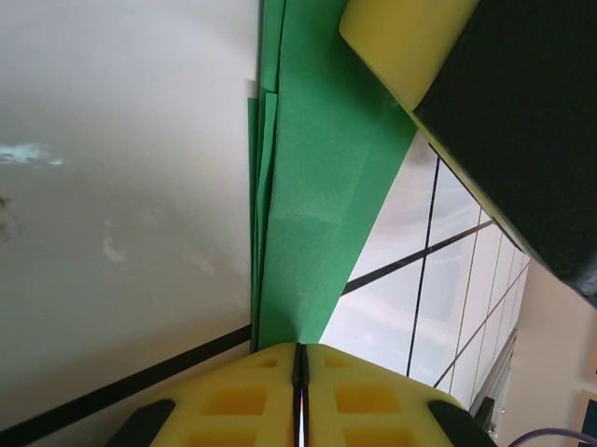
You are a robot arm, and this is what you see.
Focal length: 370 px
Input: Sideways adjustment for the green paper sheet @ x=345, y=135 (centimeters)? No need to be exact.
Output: right 1 centimeter
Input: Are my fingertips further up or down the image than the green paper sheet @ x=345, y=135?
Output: down
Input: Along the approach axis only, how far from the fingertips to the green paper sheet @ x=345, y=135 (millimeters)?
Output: 28 millimeters
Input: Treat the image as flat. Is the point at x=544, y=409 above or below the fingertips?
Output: below
